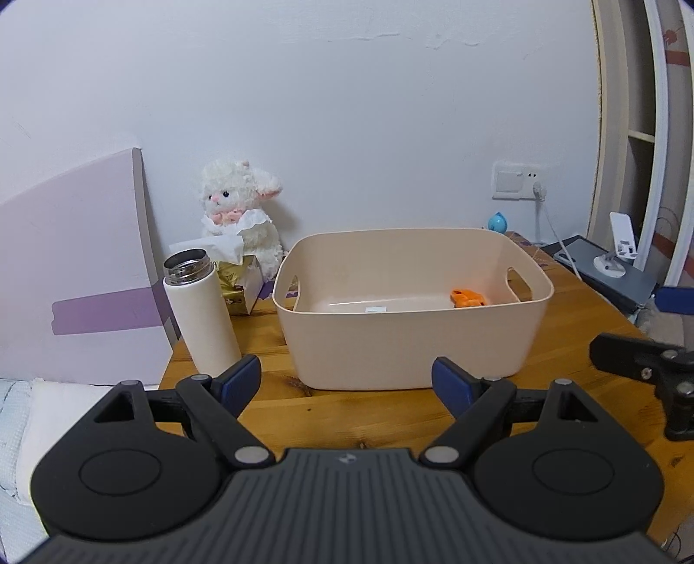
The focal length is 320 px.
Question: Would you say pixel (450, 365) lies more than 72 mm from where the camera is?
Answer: Yes.

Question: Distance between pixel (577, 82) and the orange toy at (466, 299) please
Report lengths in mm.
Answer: 696 mm.

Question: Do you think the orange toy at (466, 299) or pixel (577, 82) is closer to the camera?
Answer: The orange toy at (466, 299).

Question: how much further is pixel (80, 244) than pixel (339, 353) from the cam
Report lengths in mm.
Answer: 215 mm.

